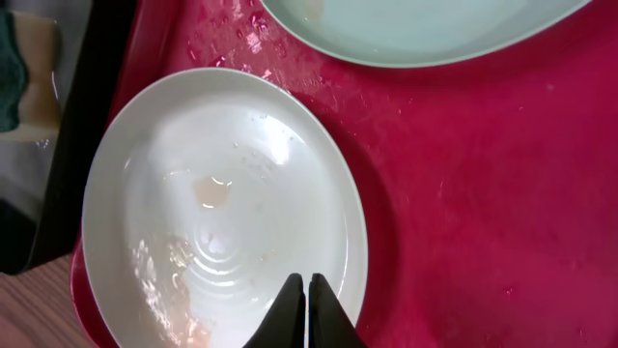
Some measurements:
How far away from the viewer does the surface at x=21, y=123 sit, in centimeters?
22.1 centimeters.
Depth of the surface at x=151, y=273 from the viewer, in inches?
8.0 inches.
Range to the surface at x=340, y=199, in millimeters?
157 millimeters.
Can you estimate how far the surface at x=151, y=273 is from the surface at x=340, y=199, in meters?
0.137 meters.
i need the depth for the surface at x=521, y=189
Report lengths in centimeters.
13.4 centimeters.
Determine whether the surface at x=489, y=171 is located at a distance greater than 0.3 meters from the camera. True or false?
False.
